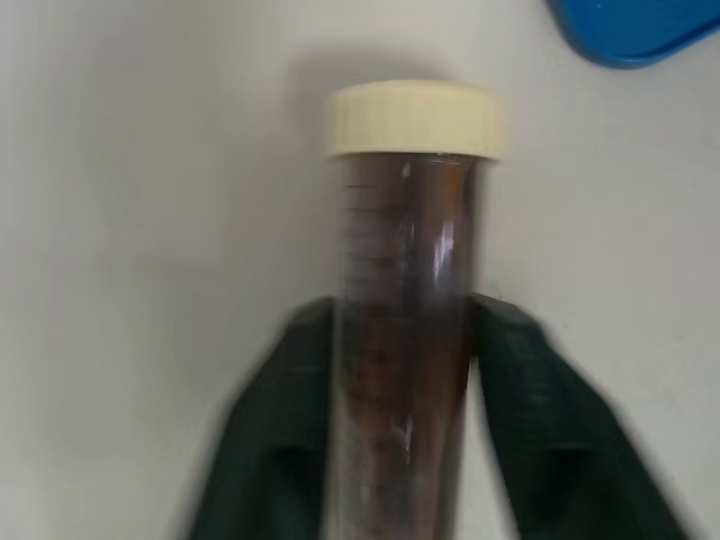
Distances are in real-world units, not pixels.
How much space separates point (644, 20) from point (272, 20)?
0.267 ft

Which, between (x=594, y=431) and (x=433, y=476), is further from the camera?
(x=433, y=476)

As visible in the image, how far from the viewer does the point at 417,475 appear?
0.278 ft

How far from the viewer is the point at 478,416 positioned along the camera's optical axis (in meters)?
0.11

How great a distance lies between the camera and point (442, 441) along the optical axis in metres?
0.09

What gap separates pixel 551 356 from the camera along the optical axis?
0.233 feet

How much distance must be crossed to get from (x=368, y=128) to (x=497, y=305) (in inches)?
1.60

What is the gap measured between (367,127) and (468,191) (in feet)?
0.07

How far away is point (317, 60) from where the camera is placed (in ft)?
0.33

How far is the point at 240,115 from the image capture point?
0.10 m

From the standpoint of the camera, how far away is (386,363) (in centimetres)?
8.1

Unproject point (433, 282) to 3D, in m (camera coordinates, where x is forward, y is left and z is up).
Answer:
(0.079, -0.013, -0.002)

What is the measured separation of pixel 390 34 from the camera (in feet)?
0.33

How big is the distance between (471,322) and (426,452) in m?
0.03

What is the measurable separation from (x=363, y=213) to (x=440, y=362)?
0.03m

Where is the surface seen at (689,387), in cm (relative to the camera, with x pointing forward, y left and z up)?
(10.3, -7.8, -2.7)

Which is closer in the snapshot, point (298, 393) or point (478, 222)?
point (298, 393)

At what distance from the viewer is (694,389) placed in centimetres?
10.3

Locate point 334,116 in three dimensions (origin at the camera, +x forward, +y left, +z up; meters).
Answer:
(0.080, 0.004, 0.028)
